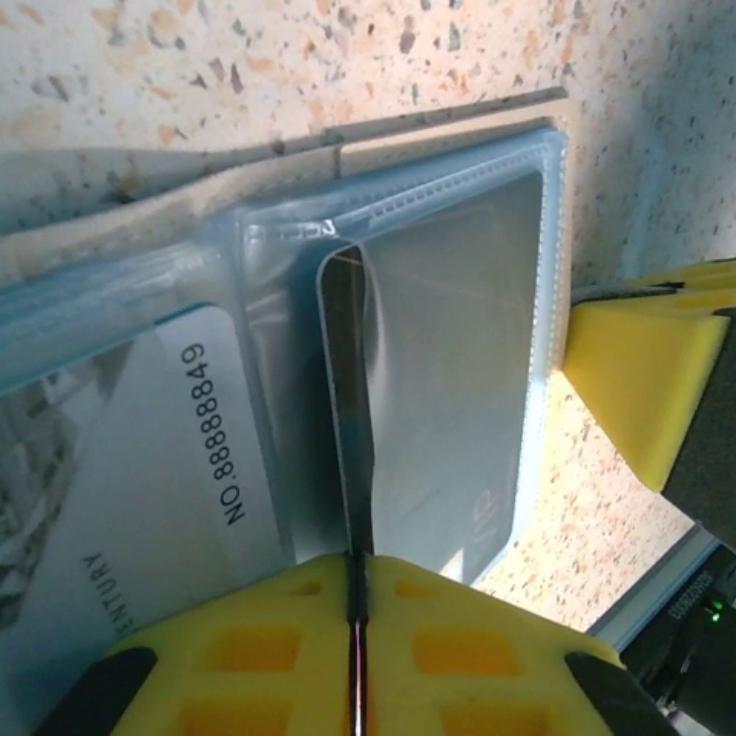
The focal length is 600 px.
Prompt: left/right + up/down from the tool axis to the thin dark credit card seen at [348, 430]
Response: left 0.1 in, up 1.1 in

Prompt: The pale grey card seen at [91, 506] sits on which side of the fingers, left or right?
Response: left

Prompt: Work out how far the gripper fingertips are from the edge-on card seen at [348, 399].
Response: 1.3 in

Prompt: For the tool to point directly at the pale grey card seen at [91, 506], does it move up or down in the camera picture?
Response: up

